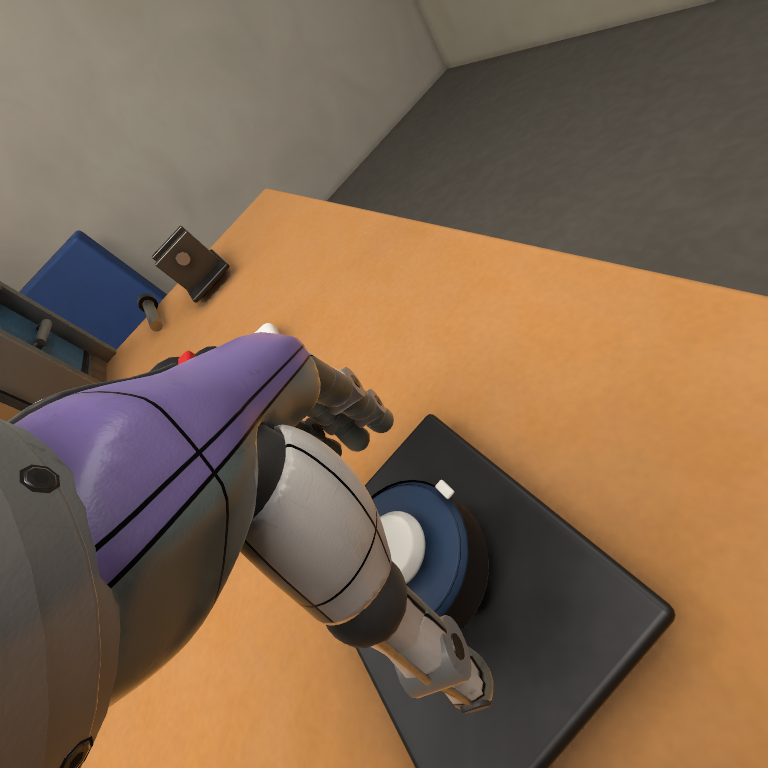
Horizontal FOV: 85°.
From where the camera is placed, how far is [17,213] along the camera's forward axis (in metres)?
2.034

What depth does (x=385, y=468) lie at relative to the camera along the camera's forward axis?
0.286m

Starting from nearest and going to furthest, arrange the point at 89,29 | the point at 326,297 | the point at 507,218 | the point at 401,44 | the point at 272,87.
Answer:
the point at 326,297
the point at 507,218
the point at 89,29
the point at 272,87
the point at 401,44

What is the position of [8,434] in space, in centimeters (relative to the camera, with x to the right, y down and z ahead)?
(-4.5, 0.6, 5.0)

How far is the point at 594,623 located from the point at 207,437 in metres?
0.184

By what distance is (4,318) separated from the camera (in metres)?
0.740

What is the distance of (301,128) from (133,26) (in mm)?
883

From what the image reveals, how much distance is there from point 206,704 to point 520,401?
298 mm

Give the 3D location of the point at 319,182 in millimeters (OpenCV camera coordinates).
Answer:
(-415, -1296, 2682)

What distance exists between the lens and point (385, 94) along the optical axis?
2659 mm

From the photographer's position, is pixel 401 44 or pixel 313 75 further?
pixel 401 44

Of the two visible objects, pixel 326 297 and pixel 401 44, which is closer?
pixel 326 297

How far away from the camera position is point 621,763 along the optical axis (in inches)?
6.40

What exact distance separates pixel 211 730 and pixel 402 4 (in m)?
3.347

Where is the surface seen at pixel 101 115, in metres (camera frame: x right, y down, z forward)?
(-1.380, -1.312, 2.037)

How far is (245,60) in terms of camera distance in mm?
2229

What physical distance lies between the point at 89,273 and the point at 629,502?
237.0 cm

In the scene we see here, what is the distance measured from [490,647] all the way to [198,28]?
2849mm

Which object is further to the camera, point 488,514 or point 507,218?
point 507,218

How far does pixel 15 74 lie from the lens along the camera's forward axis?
184.3 centimetres

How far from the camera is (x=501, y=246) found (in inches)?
14.49

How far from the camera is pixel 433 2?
244.6cm

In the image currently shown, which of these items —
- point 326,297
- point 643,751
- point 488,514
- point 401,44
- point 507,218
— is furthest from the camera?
point 401,44
